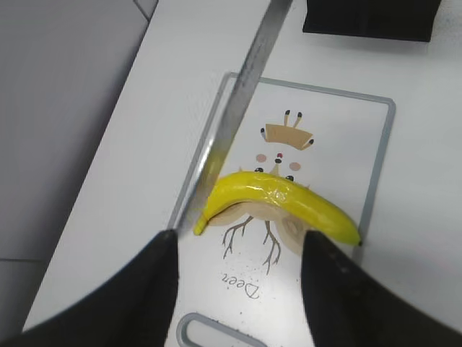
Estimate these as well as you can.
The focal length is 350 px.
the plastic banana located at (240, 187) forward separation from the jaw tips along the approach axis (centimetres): 25
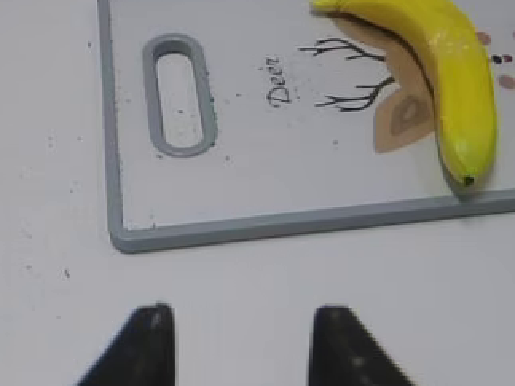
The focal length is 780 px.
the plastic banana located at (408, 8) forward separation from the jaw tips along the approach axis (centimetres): 39
